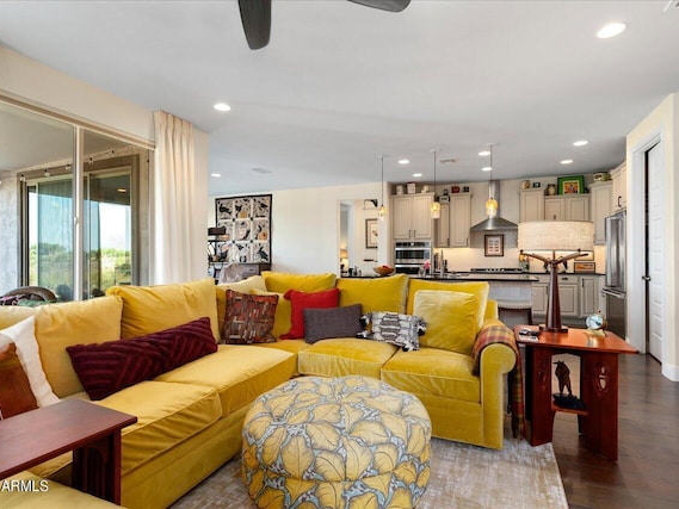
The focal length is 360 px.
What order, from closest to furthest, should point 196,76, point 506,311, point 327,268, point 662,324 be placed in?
point 196,76 → point 662,324 → point 506,311 → point 327,268

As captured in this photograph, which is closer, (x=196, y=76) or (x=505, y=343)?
(x=505, y=343)

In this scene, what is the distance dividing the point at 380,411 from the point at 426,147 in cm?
402

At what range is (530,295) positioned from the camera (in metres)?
4.34

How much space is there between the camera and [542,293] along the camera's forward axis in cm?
626

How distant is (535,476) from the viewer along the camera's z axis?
184 centimetres

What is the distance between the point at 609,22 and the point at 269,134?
3284 mm

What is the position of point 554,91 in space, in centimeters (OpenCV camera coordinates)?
(189, -144, 316)

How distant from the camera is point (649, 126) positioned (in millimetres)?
3712

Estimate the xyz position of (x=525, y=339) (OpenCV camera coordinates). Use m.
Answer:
(1.13, 0.51, 2.17)

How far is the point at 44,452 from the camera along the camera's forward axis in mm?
995

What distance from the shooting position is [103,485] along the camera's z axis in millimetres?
1241

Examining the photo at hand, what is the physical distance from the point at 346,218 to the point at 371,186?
2.33 meters

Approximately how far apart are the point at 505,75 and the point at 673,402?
9.48 ft

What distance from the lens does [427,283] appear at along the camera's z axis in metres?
3.04

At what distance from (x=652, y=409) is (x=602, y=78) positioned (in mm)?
2612

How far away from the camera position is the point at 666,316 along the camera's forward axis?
11.2ft

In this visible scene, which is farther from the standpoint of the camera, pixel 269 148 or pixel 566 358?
pixel 269 148

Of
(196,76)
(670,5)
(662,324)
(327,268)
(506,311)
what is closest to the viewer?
(670,5)

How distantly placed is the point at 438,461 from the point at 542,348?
0.88 metres

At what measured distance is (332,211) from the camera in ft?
25.1

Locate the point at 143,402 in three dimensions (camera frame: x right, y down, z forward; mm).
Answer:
(-876, 663, 1640)
